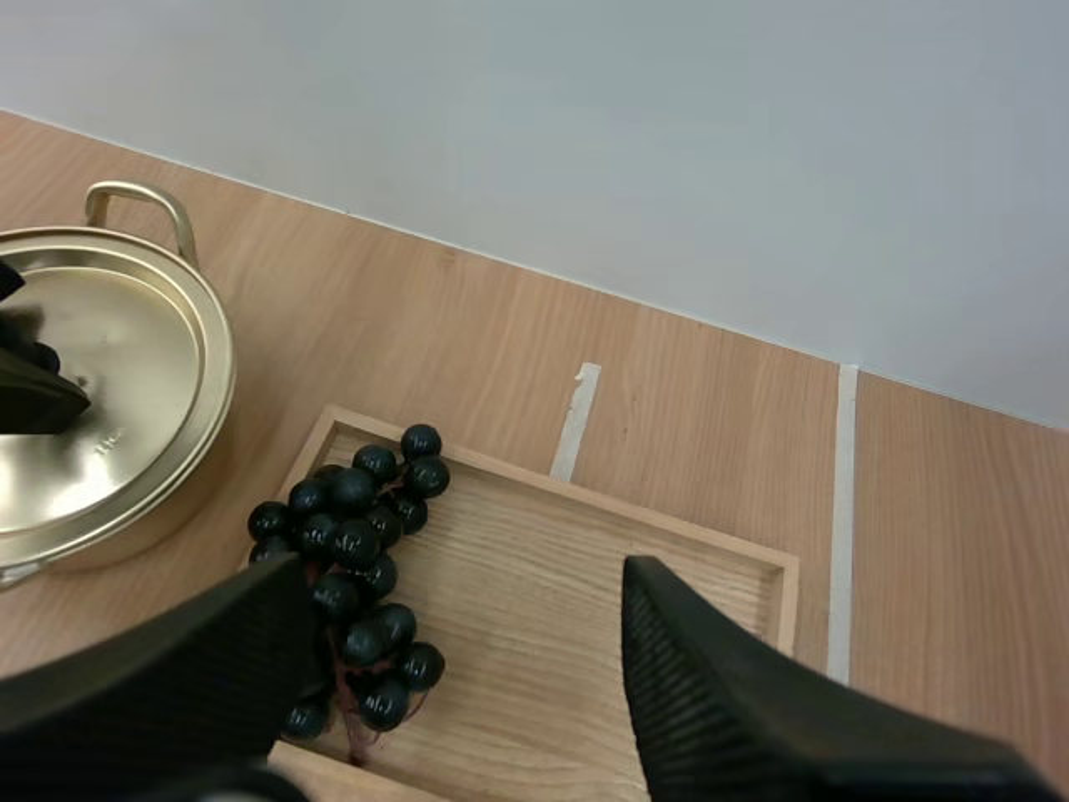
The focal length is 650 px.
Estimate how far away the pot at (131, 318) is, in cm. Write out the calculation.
Real span ≈ 18.0 cm
Opposite edges: (117, 181), (117, 558)
Apparent span = 558 − 181 = 377 px
Distance from the camera = focal length × real span ÷ apparent span = 650 × 18.0 ÷ 377 = 31.0 cm
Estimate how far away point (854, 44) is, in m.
0.264
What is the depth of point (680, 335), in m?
0.421
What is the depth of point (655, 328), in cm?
42.1
